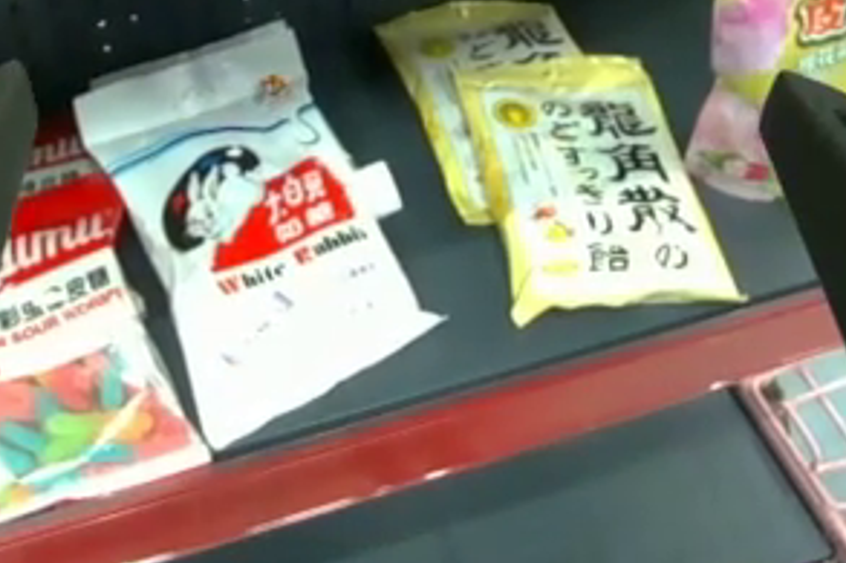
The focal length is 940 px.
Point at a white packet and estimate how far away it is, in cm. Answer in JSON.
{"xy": [209, 140], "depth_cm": 55.3}
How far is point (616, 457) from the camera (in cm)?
90.0
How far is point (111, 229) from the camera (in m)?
0.510
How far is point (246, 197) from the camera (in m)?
0.533
